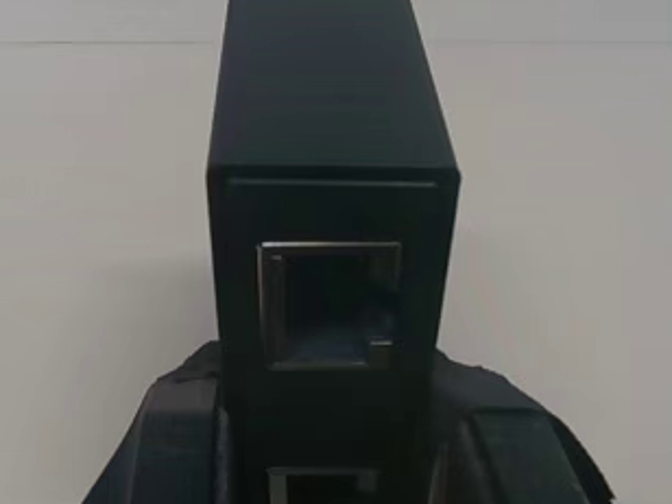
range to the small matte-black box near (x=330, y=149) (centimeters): 7.5
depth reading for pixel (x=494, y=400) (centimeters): 8.1
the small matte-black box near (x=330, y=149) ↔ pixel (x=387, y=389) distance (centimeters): 2.4
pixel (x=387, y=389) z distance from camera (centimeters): 8.3
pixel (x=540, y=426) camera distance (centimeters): 7.6
